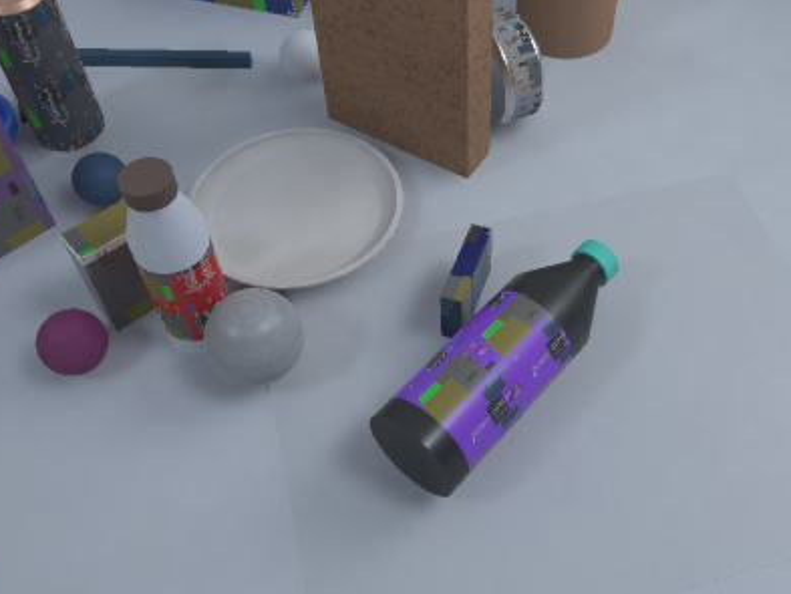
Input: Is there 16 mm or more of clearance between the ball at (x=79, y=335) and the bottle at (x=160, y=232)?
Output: Yes
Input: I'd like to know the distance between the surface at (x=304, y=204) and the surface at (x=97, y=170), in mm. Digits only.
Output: 147
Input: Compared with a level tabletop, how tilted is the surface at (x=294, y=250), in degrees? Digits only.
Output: 0
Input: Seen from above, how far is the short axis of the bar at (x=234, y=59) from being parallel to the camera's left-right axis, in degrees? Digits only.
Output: 81
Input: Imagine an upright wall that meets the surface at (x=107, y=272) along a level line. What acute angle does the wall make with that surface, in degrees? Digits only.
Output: 0
